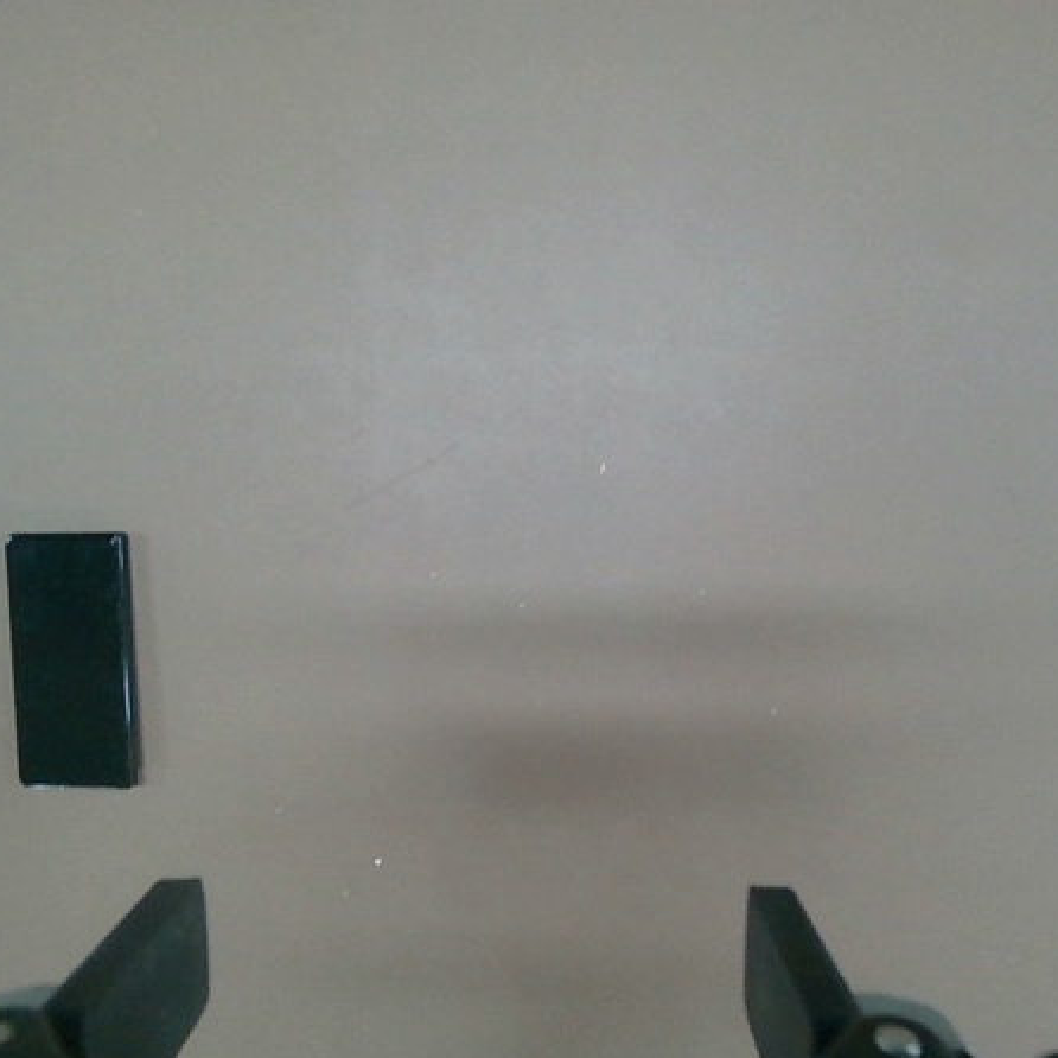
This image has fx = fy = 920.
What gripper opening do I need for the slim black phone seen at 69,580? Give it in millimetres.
76
